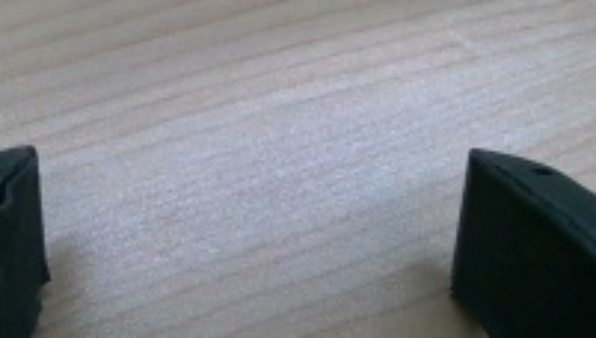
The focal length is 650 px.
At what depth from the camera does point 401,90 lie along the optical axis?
0.13m

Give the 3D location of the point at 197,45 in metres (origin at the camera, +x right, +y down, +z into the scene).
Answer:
(-0.021, -0.025, 0.128)

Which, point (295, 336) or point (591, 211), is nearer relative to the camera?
point (591, 211)

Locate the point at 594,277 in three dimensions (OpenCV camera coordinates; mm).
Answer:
(30, 11, 72)

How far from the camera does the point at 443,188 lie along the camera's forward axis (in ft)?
0.40

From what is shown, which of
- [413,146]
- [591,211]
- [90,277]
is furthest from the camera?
[413,146]

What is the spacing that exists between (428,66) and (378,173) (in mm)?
28

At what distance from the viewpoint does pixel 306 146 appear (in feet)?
0.40

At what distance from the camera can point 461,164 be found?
0.12 meters

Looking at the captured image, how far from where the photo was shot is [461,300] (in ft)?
0.36

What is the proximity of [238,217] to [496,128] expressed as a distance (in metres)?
0.05

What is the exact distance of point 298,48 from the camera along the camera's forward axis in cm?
13.1

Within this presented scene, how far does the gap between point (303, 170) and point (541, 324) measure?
1.96 inches

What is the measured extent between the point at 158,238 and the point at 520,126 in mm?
71

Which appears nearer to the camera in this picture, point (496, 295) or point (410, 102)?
point (496, 295)

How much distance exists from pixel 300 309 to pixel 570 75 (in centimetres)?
7.4

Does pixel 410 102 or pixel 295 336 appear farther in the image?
pixel 410 102

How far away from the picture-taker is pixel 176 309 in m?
0.10

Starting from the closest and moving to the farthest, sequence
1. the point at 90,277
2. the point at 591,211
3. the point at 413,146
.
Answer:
1. the point at 591,211
2. the point at 90,277
3. the point at 413,146

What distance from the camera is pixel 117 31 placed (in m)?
0.13

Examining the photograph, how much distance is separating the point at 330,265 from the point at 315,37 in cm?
4.9

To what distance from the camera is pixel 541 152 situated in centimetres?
12.8

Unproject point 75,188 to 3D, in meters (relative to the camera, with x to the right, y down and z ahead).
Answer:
(-0.039, 0.003, 0.110)
